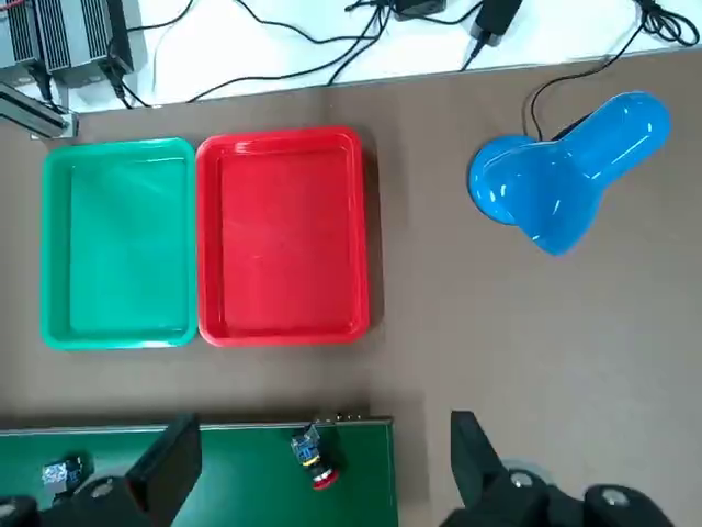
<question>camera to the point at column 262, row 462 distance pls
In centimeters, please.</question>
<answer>58.9cm</answer>
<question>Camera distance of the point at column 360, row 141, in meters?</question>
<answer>0.683m</answer>
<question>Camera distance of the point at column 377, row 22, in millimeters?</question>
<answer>696mm</answer>
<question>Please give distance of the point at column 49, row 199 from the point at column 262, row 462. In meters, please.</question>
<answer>0.542m</answer>
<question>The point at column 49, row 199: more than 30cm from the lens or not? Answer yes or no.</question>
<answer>yes</answer>
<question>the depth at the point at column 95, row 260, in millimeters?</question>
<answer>704mm</answer>
